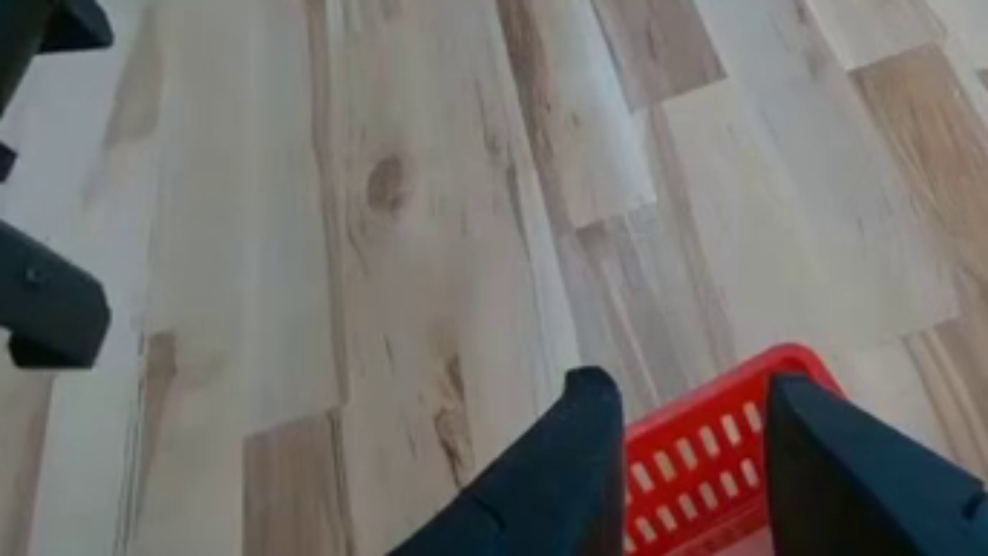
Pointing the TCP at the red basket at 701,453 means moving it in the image down.
